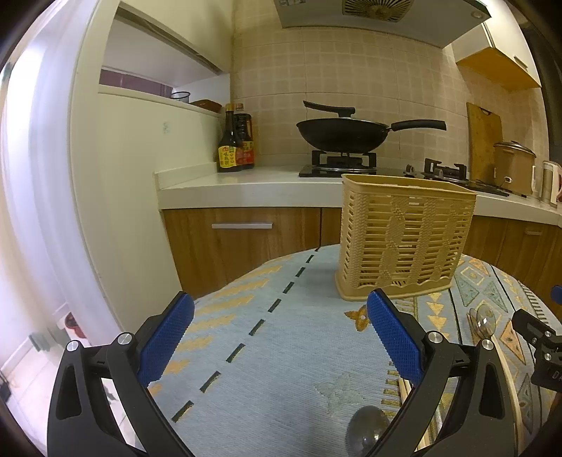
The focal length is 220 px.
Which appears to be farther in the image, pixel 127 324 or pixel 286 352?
pixel 127 324

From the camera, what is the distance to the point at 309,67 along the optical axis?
804 mm

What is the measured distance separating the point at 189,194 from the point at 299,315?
378mm

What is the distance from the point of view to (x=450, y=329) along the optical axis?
177 mm

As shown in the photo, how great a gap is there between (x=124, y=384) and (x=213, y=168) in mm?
812

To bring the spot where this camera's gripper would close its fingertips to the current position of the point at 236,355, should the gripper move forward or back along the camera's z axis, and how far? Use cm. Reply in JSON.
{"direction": "forward", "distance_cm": 5.4}

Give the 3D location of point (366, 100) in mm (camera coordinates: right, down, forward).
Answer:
(405, -629, 823)

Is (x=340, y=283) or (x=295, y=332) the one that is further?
(x=340, y=283)

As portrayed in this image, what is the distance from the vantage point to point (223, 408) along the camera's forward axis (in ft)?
0.424

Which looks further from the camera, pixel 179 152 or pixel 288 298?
pixel 179 152

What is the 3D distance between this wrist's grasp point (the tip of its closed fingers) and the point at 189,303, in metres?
0.056

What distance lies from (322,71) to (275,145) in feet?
1.466

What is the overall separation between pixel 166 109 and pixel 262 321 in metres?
0.581

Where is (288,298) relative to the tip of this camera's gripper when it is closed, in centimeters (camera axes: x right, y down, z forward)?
(1.0, 4.9, 13.7)

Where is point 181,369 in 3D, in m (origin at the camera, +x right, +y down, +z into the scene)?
(-0.097, 0.132, 0.162)

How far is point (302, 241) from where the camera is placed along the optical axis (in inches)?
18.91

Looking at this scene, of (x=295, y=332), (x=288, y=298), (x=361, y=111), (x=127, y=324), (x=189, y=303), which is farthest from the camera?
(x=361, y=111)

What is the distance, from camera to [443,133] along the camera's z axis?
794 mm

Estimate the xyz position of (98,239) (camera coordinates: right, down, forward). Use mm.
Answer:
(-341, 13, 296)

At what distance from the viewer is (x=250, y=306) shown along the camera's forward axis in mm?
253

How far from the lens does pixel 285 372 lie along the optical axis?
167mm

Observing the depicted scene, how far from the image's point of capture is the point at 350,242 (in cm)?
23.4

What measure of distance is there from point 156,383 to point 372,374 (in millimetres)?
202

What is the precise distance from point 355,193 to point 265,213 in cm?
28.0

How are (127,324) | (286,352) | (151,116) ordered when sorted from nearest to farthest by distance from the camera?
(286,352), (127,324), (151,116)

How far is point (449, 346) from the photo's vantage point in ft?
0.174

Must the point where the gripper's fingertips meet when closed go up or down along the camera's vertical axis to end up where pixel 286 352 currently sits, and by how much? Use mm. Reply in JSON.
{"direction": "down", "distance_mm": 82}
